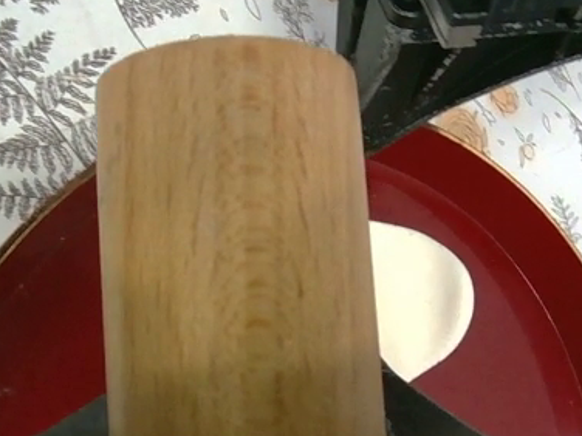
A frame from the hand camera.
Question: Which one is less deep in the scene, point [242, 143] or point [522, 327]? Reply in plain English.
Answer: Point [242, 143].

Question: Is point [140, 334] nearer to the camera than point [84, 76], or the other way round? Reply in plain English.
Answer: Point [140, 334], by the look of it.

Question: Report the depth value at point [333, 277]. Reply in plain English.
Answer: About 0.081 meters.

